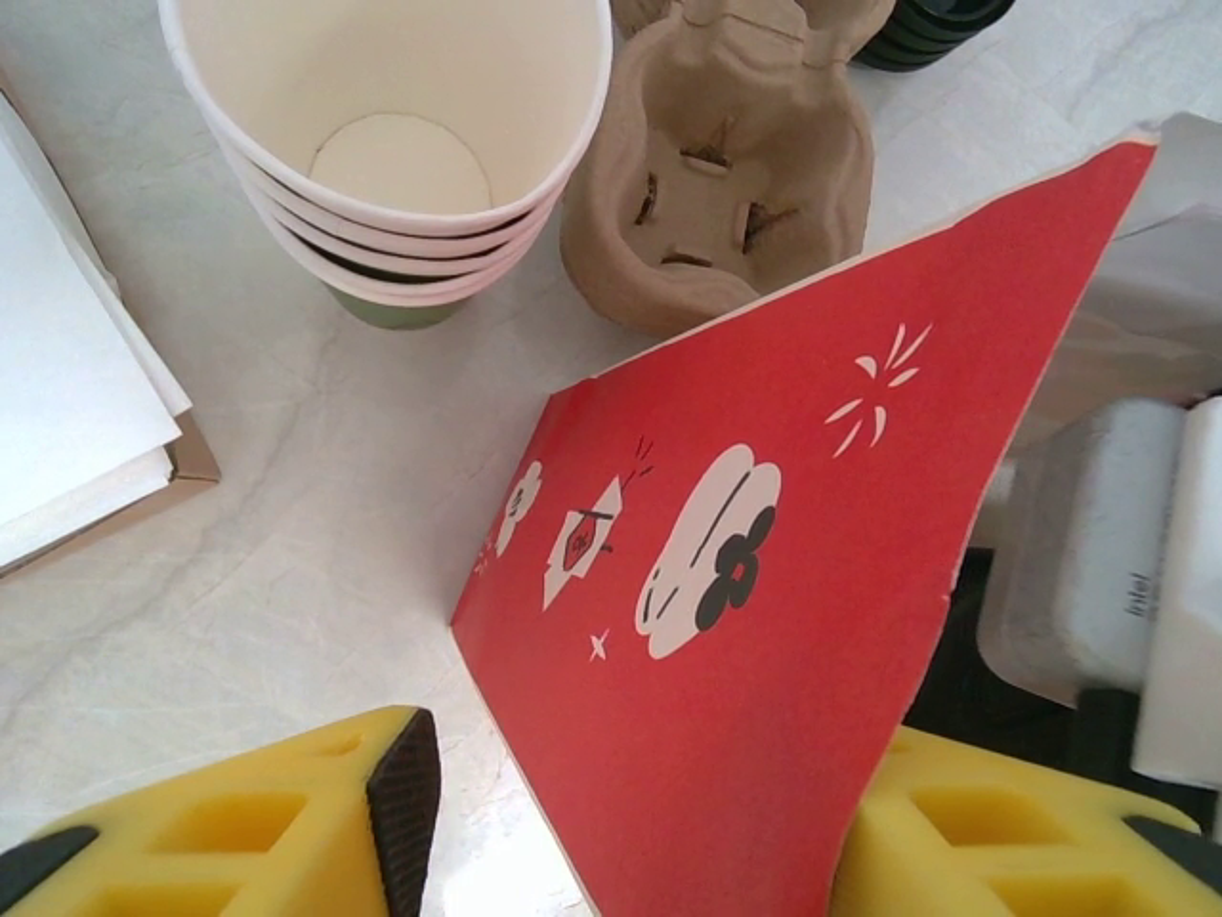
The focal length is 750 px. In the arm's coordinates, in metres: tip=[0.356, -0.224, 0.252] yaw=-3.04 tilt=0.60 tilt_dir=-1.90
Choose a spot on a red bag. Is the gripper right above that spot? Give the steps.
Red bag: at (764, 631)
Going straight down, the gripper lands at: (450, 591)
Error right in the image ~ 0.019 m
Error up in the image ~ 0.014 m (measured parallel to the ground, though from here the point appears below the landing spot)
Image right, in the arm's axes = (cos(yaw), sin(yaw)) = (cos(-3.04), sin(-3.04)) = (-0.995, -0.101)
Image up, in the arm's axes = (-sin(yaw), cos(yaw)) = (0.101, -0.995)
Move = error right * image right + error up * image up = 0.019 * (-0.995, -0.101) + 0.014 * (0.101, -0.995) = (-0.017, -0.016) m
Goal = tip + move = (0.356, -0.224) + (-0.017, -0.016) = (0.339, -0.240) m
Length of the move = sqrt((-0.017)**2 + (-0.016)**2) = 0.023 m
Lined up (within 0.02 m)? 0.023 >= 0.02, so no
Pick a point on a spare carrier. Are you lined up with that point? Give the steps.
Spare carrier: at (726, 172)
Going straight down, the gripper lands at: (450, 591)
Error right in the image ~ 0.105 m
Error up in the image ~ 0.168 m
Image right, in the arm's axes = (cos(yaw), sin(yaw)) = (cos(-3.04), sin(-3.04)) = (-0.995, -0.101)
Image up, in the arm's axes = (-sin(yaw), cos(yaw)) = (0.101, -0.995)
Move = error right * image right + error up * image up = 0.105 * (-0.995, -0.101) + 0.168 * (0.101, -0.995) = (-0.088, -0.178) m
Goal = tip + move = (0.356, -0.224) + (-0.088, -0.178) = (0.268, -0.402) m
Length of the move = sqrt((-0.088)**2 + (-0.178)**2) = 0.199 m
Lined up (within 0.02 m)? 0.199 >= 0.02, so no
